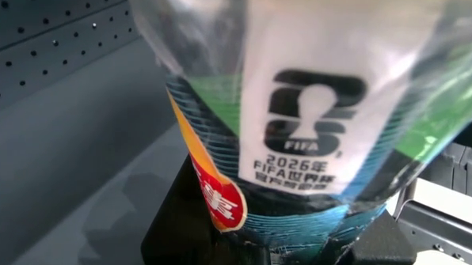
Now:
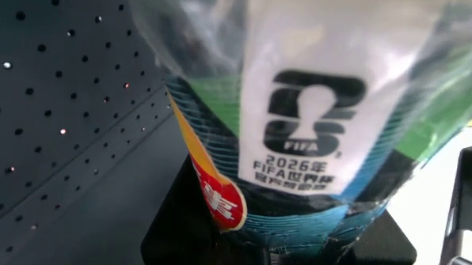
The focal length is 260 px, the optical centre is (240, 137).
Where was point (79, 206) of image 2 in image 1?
[23, 102]
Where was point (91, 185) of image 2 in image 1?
[38, 85]
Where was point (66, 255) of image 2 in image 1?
[0, 137]
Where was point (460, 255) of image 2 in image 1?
[411, 198]
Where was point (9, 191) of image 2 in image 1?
out of view
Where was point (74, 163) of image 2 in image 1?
[18, 49]
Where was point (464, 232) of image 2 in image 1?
[417, 180]
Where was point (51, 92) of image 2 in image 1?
out of view
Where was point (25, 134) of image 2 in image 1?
out of view
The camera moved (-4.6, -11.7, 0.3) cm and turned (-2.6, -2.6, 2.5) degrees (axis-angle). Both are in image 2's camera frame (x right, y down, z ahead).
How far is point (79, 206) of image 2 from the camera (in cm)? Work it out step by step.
In image 1: (23, 102)
Lens distortion: small
Without the rotation = (23, 102) rotated by (2.6, 2.6, -2.5) degrees = (40, 100)
Disparity in y = 100 - 206 = -106 px
Pixels from centre = 100 - 137 = -37 px
Depth = (focal length * move down - pixels from centre * move ahead) / disparity = (260 * (-11.7) - (-37) * 0.3) / (-106) = (-3042 - (-11.1)) / (-106) = -3030.9 / (-106) = 28.6 cm
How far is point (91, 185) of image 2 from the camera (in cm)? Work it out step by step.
In image 1: (38, 85)
Lens distortion: small
Without the rotation = (38, 85) rotated by (2.6, 2.6, -2.5) degrees = (52, 83)
Disparity in y = 83 - 185 = -102 px
Pixels from centre = 83 - 137 = -54 px
Depth = (focal length * move down - pixels from centre * move ahead) / disparity = (260 * (-11.7) - (-54) * 0.3) / (-102) = (-3042 - (-16.2)) / (-102) = -3025.8 / (-102) = 29.7 cm
